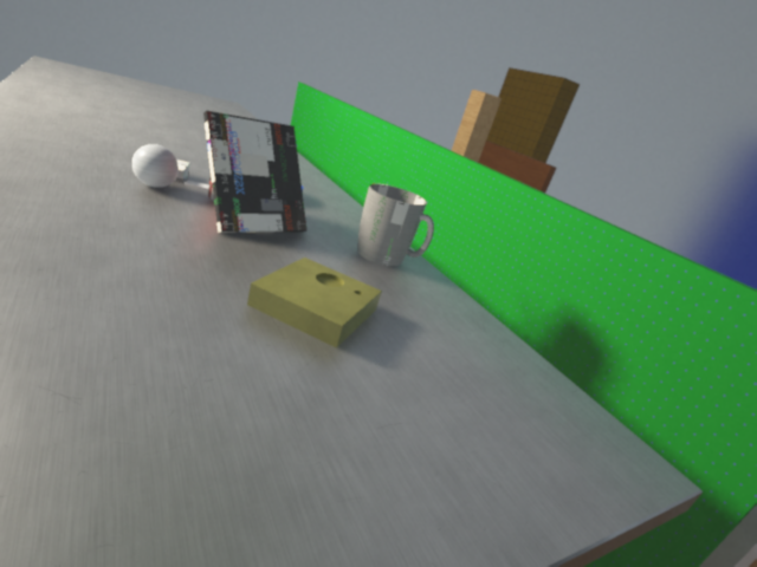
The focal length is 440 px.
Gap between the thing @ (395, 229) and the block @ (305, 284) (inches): 5.4
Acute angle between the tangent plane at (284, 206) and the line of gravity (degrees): 34
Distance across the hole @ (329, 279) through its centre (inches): 1.4
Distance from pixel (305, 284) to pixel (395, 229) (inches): 8.3
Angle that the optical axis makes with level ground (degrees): 24
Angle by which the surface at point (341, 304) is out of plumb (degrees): 90
